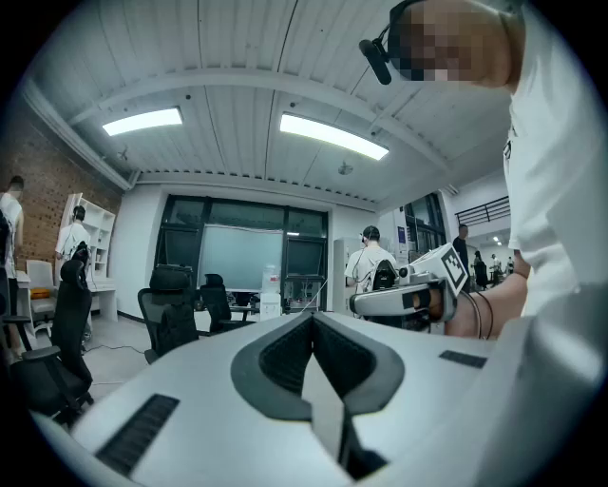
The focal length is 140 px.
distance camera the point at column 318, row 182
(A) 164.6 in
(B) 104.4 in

B

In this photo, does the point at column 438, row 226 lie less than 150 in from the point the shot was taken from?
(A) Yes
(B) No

B

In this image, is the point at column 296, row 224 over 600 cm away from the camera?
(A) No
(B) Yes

A

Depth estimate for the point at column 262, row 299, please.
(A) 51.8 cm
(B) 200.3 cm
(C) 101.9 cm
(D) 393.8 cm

B

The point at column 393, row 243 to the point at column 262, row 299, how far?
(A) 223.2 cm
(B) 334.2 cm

B

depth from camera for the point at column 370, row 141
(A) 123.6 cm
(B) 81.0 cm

A

